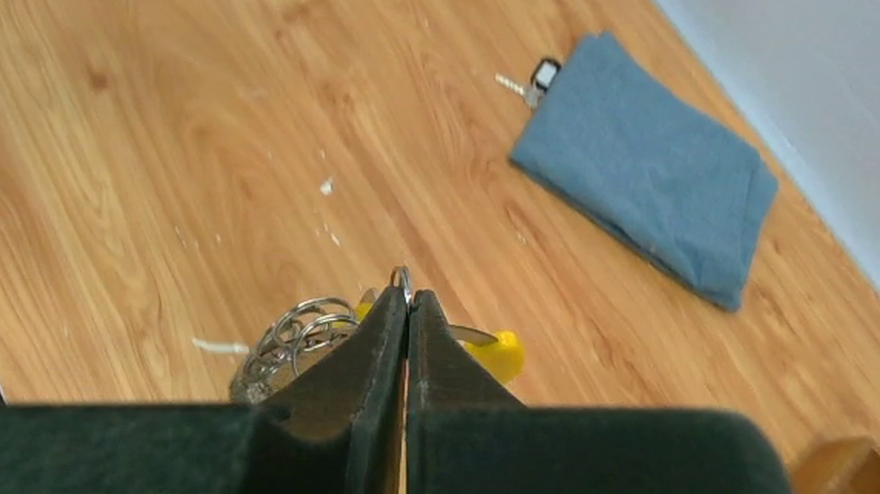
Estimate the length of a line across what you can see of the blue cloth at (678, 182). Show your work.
Actual span ≈ 23.4 cm
Opposite edges: (549, 91), (756, 237)
Span in the image = √((756 − 549)² + (237 − 91)²) = 253 px
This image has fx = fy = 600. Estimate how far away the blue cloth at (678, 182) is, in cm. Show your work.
Distance from the camera = focal length × actual span ÷ span in the image = 600 × 23.4 ÷ 253 = 55.5 cm
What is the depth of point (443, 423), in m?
0.033
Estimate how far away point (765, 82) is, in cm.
65.9
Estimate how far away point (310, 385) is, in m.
0.086
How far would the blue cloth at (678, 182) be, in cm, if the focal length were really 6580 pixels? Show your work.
Distance from the camera = focal length × actual span ÷ span in the image = 6580 × 23.4 ÷ 253 = 608.6 cm
